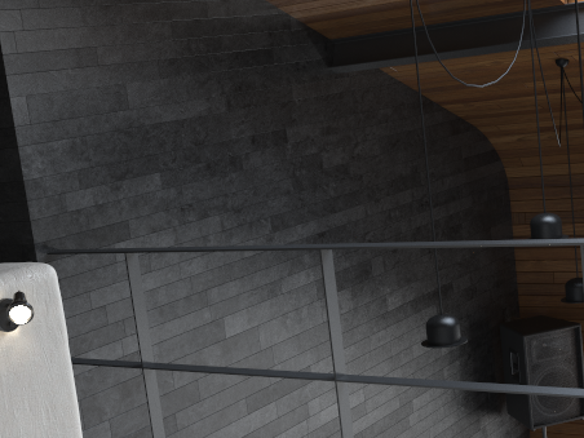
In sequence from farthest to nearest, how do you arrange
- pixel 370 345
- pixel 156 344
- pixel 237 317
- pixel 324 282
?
pixel 370 345 > pixel 237 317 > pixel 156 344 > pixel 324 282

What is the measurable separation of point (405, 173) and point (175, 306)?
2347 mm

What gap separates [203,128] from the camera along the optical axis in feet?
18.6

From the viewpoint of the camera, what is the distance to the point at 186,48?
5.57 m

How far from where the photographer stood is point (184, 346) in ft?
18.0

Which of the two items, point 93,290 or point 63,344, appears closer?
point 63,344

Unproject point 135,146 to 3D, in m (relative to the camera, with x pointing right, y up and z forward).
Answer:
(-0.72, 0.33, 5.25)

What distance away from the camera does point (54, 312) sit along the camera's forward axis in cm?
300

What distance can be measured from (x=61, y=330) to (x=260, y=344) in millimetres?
3028

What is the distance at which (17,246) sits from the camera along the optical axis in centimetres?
478

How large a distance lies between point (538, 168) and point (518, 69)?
65.1 inches

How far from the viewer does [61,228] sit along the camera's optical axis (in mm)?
4851

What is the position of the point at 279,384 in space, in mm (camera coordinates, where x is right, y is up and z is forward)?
(-66, -889, 6115)

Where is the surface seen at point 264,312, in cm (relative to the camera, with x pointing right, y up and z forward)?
(-15, -49, 602)

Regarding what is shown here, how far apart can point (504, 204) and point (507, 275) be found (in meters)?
0.52

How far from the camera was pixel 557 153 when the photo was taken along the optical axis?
817cm

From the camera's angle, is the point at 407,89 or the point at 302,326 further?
the point at 407,89

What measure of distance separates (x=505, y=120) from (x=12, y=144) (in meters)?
4.15

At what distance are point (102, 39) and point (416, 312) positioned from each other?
312 centimetres

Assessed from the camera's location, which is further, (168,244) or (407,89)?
(407,89)

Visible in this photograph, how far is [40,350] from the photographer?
2950 millimetres

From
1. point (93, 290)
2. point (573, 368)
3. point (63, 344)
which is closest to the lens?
point (63, 344)

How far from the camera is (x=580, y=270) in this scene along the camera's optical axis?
8340 mm
